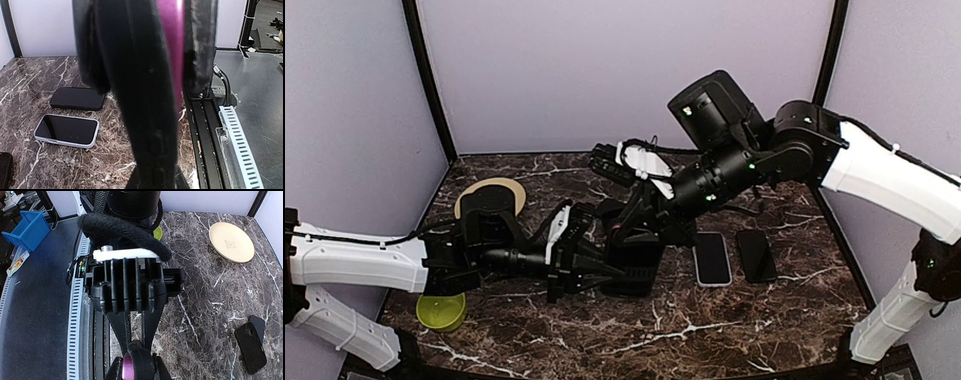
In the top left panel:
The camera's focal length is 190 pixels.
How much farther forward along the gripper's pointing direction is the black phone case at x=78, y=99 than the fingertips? 329 mm
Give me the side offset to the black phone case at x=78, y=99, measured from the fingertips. Left: 201 mm
